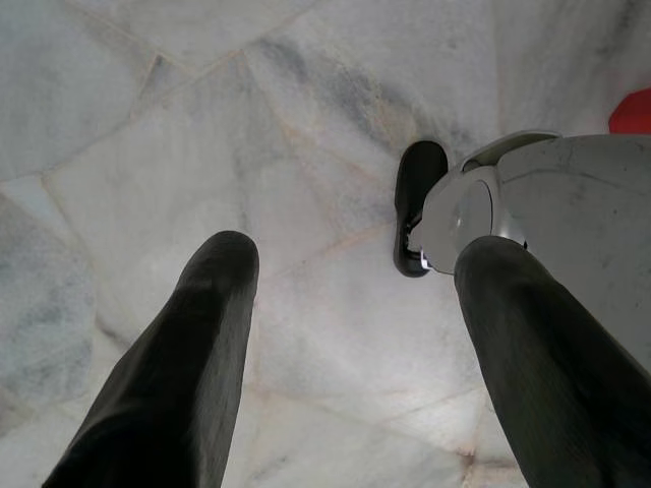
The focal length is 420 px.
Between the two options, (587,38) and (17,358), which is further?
(17,358)

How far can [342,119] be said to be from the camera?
22.77 inches

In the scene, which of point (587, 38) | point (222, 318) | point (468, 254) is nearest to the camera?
point (222, 318)

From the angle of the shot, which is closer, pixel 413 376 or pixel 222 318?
pixel 222 318

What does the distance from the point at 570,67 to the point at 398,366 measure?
48.8 centimetres

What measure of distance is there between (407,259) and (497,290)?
0.511 m

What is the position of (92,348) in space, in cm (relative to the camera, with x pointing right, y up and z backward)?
(-39.1, -17.4, -69.2)

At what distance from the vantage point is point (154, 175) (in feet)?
2.035

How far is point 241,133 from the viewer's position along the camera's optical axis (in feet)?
1.952

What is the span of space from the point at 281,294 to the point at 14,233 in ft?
1.449

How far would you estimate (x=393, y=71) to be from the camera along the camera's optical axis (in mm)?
559

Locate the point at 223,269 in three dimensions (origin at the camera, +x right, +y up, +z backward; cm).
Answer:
(-2.1, -0.5, -8.4)

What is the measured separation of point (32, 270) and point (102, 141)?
0.251 meters

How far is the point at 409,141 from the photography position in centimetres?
57.7

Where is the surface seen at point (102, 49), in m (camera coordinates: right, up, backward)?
(-0.319, 0.281, -0.588)

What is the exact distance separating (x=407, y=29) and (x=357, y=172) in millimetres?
199

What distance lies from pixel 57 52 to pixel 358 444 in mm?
761

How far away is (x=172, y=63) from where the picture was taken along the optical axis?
1.913 ft

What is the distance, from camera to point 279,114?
58.4 cm

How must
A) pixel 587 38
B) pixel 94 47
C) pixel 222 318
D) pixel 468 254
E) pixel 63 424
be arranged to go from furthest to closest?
pixel 63 424 > pixel 94 47 > pixel 587 38 > pixel 468 254 > pixel 222 318

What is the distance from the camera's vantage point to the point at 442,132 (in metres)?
0.571

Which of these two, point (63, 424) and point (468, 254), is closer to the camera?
point (468, 254)

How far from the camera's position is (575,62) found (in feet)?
1.762
